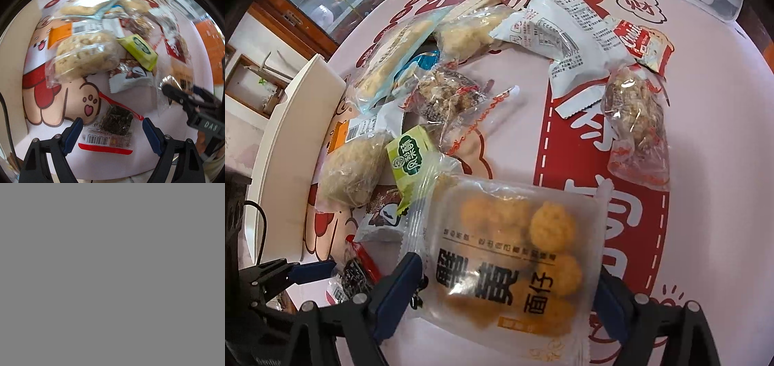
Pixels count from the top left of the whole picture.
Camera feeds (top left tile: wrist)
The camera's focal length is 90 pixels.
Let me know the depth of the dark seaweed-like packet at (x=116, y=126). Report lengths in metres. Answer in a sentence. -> That's 0.110 m.
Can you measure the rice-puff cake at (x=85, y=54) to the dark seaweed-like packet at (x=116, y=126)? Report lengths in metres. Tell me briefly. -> About 0.097 m.
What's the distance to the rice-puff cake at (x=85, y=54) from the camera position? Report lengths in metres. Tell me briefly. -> Roughly 0.090 m from the viewpoint.
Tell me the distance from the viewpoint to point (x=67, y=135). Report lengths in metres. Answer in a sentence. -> I'd say 0.064 m.
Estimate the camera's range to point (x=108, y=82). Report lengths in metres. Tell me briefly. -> 0.114 m or so.
